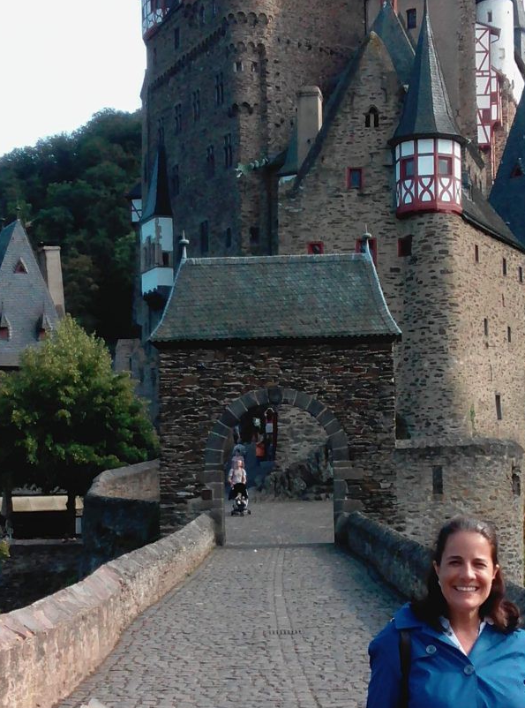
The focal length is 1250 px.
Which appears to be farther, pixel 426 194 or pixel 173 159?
pixel 173 159

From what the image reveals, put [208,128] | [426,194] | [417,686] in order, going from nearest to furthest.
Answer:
[417,686] < [426,194] < [208,128]

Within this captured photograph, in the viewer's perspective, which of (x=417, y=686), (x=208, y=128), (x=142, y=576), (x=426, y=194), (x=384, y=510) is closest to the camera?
(x=417, y=686)

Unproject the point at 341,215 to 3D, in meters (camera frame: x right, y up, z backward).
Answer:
(2.57, 4.45, -40.39)

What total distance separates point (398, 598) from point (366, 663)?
4.41m

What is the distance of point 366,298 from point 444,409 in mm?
14723

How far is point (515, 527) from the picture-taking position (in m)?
28.8

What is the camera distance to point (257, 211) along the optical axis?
47433mm

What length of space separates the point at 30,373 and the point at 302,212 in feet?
33.2

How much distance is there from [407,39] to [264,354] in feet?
80.1

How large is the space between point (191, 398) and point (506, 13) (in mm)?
35481

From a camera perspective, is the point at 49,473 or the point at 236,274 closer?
the point at 236,274

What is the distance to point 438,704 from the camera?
10.2ft

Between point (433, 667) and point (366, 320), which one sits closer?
point (433, 667)

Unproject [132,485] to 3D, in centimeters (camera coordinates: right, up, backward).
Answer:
(-288, -292, -2787)

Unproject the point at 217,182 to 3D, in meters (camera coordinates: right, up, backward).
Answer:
(-1.76, 6.77, -49.85)

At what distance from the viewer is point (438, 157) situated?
38666mm

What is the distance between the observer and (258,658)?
413 inches

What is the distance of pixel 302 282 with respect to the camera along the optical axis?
24.9m

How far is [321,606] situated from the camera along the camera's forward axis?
13774 mm

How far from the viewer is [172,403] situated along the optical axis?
2325 cm

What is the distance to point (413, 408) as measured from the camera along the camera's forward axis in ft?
127

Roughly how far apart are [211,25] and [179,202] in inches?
298
